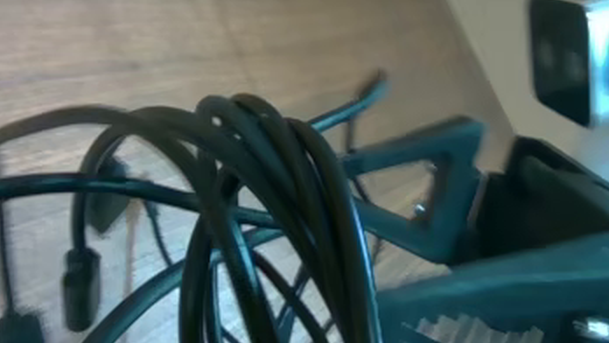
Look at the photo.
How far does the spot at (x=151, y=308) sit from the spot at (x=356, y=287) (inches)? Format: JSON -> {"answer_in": 9.8}
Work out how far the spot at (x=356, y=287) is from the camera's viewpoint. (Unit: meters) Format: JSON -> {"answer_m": 0.091}
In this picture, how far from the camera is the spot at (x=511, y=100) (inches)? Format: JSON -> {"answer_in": 31.4}
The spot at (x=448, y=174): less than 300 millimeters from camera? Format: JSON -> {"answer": true}
